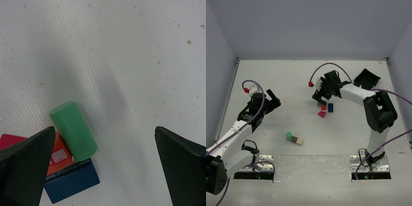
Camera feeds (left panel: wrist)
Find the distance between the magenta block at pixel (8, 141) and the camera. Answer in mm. Somewhere near 180mm.
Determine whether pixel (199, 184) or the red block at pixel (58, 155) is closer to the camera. Pixel (199, 184), I think.
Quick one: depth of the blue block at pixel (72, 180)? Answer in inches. Depth: 7.6in.
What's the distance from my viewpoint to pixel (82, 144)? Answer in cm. Estimated at 17.2cm.
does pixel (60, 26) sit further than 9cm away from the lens Yes.
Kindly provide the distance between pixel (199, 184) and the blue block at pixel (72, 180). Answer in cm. Around 15.0cm, point to point.
